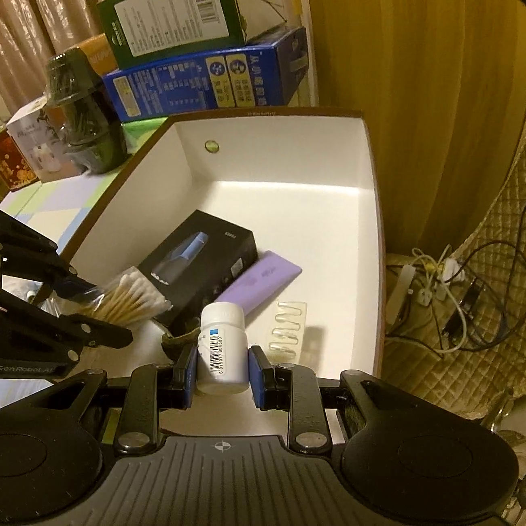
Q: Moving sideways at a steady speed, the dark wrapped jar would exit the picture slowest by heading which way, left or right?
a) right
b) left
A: a) right
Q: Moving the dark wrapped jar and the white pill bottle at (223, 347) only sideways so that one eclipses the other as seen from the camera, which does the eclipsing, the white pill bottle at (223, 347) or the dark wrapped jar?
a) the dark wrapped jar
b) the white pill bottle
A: b) the white pill bottle
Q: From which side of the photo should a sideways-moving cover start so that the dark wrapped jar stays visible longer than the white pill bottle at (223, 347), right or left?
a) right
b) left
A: a) right
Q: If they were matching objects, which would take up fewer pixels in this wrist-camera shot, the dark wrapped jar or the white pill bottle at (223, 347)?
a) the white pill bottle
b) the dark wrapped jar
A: b) the dark wrapped jar
